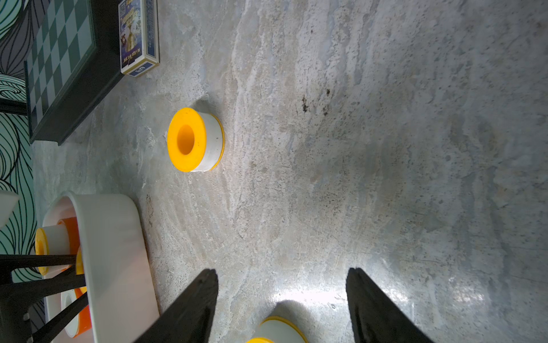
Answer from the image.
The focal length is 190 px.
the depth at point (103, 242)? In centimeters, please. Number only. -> 21.6
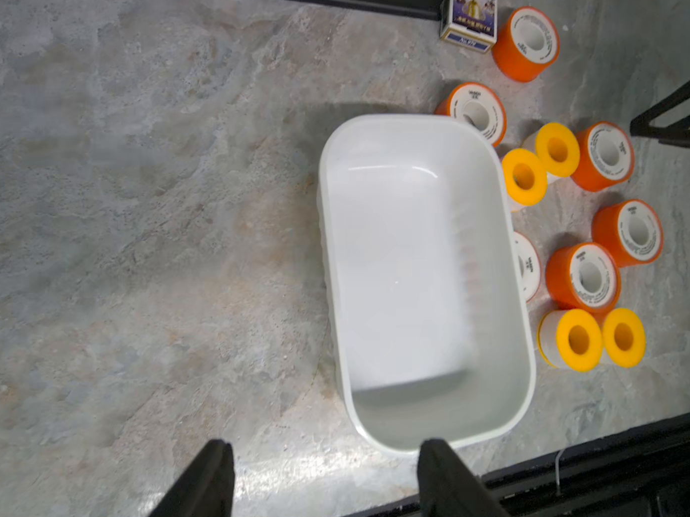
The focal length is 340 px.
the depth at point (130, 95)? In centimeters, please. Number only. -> 28.1
